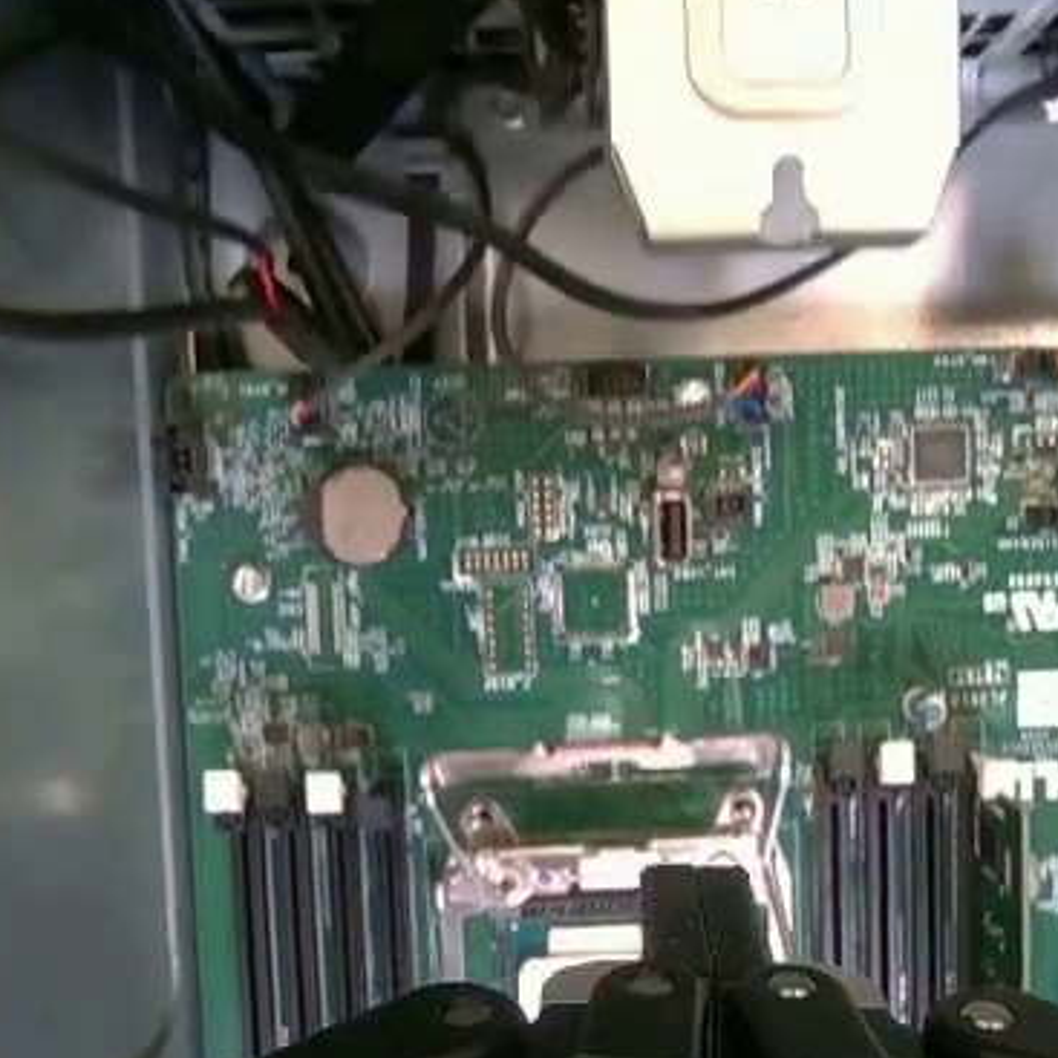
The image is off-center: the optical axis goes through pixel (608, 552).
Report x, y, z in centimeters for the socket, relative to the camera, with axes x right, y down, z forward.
(-0.1, 4.8, 24.5)

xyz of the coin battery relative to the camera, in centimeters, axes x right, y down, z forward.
(-5.1, -0.8, 23.6)

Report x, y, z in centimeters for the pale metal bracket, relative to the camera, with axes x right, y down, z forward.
(2.3, -6.9, 15.3)

